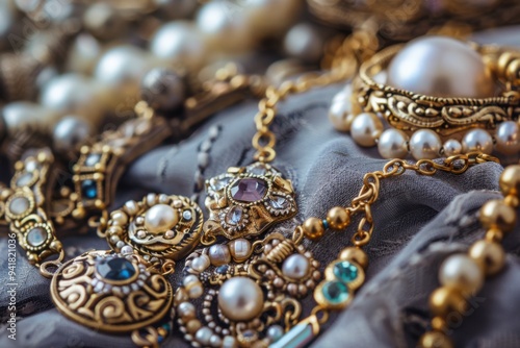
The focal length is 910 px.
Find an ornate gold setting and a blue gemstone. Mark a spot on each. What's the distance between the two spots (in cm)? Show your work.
Ornate gold setting: at (110, 293), depth ≈ 20.3 cm
Blue gemstone: at (115, 269), depth ≈ 20.6 cm
Offset in the image plane ≈ 0.5 cm
Depth offset = 20.6 − 20.3 = 0.3 cm
Straight-line distance = √(offset in the image plane² + depth offset²) = √(0.5² + 0.3²) = 0.6 cm
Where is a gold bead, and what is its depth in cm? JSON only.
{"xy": [446, 301], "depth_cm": 18.6}
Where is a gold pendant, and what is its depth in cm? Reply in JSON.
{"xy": [247, 202], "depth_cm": 22.3}
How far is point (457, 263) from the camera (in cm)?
18.8
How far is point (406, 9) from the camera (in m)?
0.291
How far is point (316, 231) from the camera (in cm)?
21.4
